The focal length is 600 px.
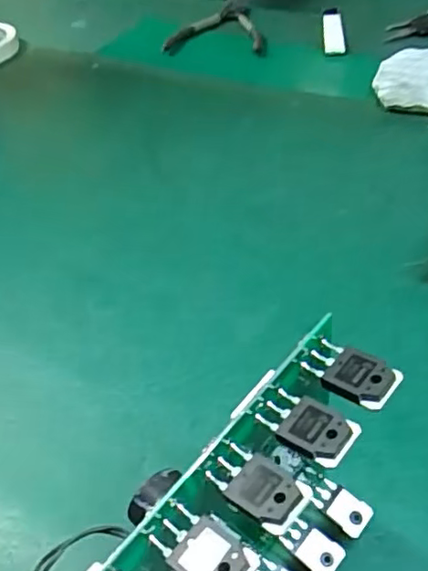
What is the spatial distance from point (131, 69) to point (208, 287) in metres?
0.33

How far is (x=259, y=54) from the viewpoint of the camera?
0.67m

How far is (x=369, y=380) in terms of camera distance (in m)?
0.17

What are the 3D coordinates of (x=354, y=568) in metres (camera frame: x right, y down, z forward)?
(0.063, 0.128, 0.259)

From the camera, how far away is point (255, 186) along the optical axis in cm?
50.3

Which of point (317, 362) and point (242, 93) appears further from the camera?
point (242, 93)

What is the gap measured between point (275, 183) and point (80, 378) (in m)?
0.24

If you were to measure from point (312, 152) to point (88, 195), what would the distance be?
19.8 centimetres

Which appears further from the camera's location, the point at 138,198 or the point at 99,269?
the point at 138,198

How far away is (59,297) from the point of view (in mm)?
421

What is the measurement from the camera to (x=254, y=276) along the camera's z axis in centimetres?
41.1

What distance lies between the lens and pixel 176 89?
0.61 meters

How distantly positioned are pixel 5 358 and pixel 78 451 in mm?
92

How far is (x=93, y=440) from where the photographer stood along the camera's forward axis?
326 millimetres

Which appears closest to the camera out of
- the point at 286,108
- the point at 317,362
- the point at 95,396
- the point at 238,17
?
the point at 317,362

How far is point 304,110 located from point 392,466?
0.39 m

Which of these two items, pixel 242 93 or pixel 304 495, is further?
pixel 242 93

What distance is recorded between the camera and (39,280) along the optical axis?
17.24 inches

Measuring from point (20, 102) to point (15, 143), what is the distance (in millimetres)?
75

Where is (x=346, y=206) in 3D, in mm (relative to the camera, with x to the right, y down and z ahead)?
(101, -60, 461)

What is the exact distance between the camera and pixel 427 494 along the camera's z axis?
28.6cm

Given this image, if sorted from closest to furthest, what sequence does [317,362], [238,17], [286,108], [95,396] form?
[317,362] → [95,396] → [286,108] → [238,17]

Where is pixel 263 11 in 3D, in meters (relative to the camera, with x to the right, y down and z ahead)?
(0.062, -0.340, 0.777)
